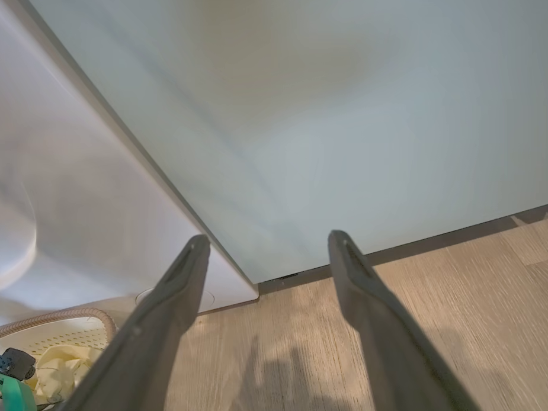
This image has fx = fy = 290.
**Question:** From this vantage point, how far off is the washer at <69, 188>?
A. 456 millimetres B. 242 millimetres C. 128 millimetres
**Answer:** B. 242 millimetres

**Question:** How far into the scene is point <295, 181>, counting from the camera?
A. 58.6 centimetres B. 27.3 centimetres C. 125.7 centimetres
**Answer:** B. 27.3 centimetres

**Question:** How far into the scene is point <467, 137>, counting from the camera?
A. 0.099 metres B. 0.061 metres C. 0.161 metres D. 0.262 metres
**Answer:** D. 0.262 metres

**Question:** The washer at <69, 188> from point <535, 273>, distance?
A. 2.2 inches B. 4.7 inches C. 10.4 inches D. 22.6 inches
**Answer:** D. 22.6 inches

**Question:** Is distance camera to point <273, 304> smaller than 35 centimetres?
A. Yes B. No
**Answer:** B. No

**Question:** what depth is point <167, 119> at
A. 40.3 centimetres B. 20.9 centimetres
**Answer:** B. 20.9 centimetres

